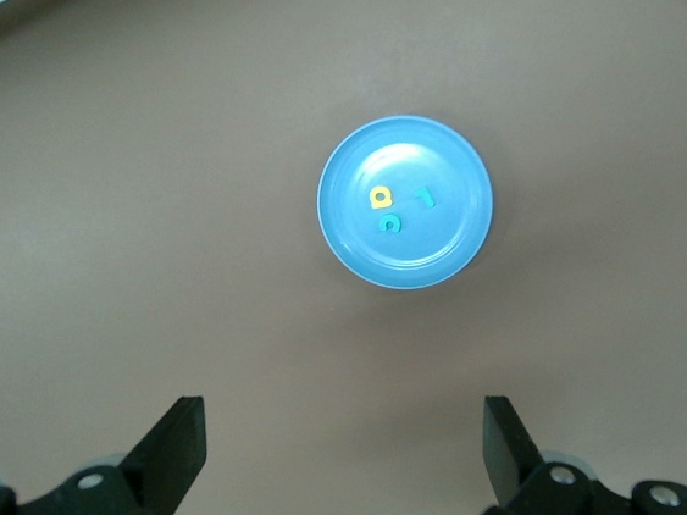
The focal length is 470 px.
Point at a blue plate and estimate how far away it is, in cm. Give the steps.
Position in the image: (405, 186)
Endpoints: (317, 202), (492, 202)
Apparent size = 492 - 317 = 175 px
Real size: about 19.8 cm
Distance from the camera = focal length * real size / apparent size = 470 * 19.8 / 175 = 53.2 cm
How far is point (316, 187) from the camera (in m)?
0.564
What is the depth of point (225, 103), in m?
0.556
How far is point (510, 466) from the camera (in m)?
0.118
